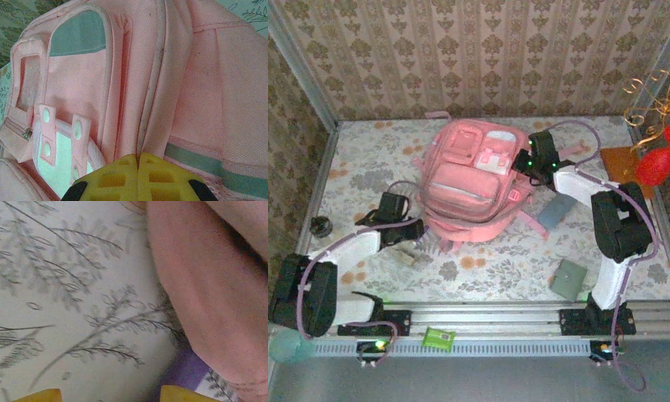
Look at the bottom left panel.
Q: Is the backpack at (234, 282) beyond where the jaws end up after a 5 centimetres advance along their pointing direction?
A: No.
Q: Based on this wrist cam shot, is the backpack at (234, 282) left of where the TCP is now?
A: No.
